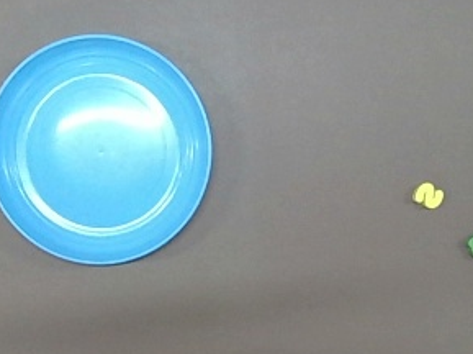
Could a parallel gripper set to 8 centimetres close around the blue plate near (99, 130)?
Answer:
no
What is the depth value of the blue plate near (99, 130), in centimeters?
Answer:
56.6 centimetres
